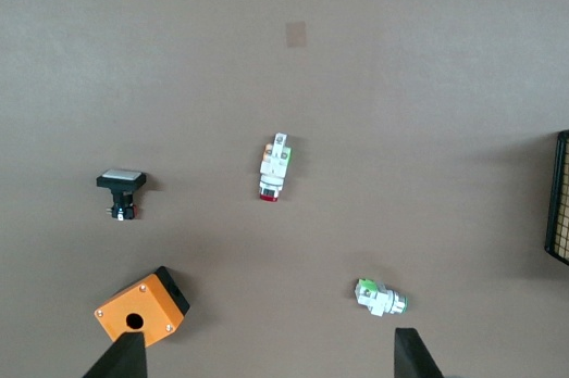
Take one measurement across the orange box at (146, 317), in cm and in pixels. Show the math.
True span ≈ 7.4 cm
Edges: (128, 288), (160, 339)
Apparent span = √((160 − 128)² + (339 − 288)²) = 60 px
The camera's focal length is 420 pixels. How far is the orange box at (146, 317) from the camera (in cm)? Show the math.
Distance = focal length × true span / apparent span = 420 × 7.4 / 60 = 51.8 cm
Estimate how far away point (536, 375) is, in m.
0.571
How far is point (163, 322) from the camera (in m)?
0.506
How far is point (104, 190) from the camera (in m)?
0.552
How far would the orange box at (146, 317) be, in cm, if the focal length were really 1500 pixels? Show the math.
Distance = focal length × true span / apparent span = 1500 × 7.4 / 60 = 185.0 cm
